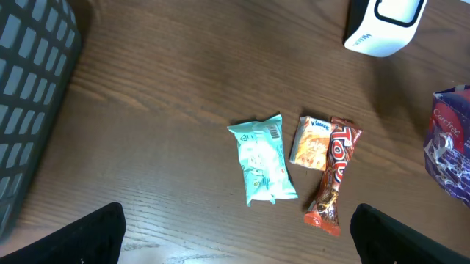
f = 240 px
> Which side would I find the green packet near [258, 135] on relative to my fingers, left or right?
right
> Would the hand remain short of the green packet near [258, 135] following a 100 mm forward move along its axis? Reply YES or NO.
YES
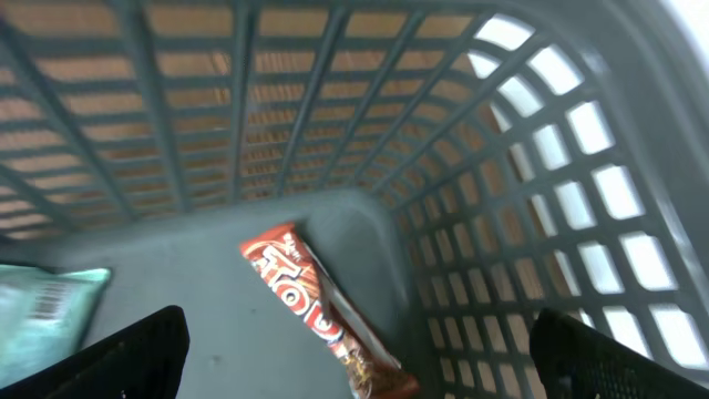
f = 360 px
> Which side would I find the green packet near [48, 299] on relative to my fingers, left or right?
left
> Would the hand remain short of the green packet near [48, 299] following a 90 mm forward move along its axis? Reply YES or NO.
YES
